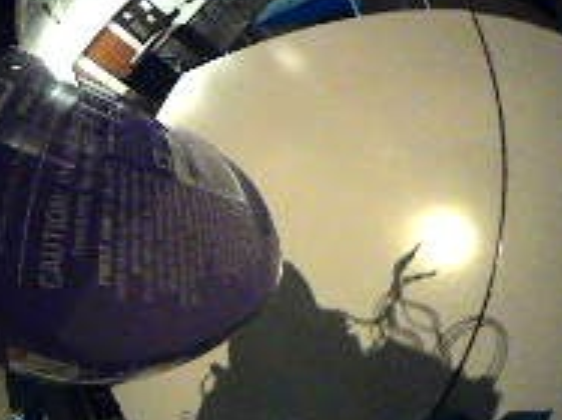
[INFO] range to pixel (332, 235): 21.8cm
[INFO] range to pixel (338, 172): 24.2cm
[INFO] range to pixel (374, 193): 21.3cm
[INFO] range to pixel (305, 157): 27.3cm
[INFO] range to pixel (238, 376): 20.0cm
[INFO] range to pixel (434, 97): 21.3cm
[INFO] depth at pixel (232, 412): 18.4cm
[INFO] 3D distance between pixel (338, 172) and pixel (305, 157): 5.1cm
